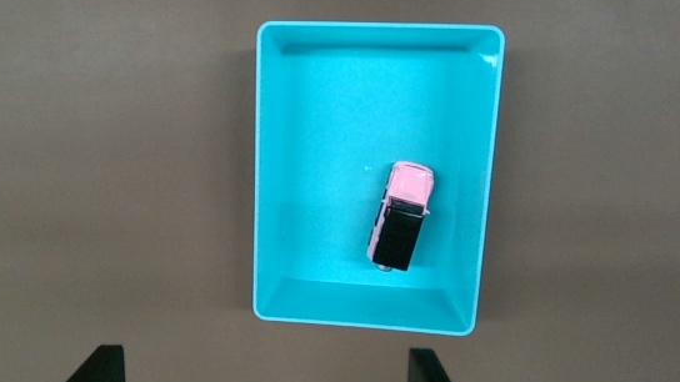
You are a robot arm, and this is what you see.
Is the bin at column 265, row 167 leftwards compared to the claw? Answer yes or no.

Yes

Please estimate the fingertips' distance from the jeep. Give it in centimeters.

40.5 centimeters

How far to go forward till I'm level with the bin? Give it in centimeters.

38.3 centimeters

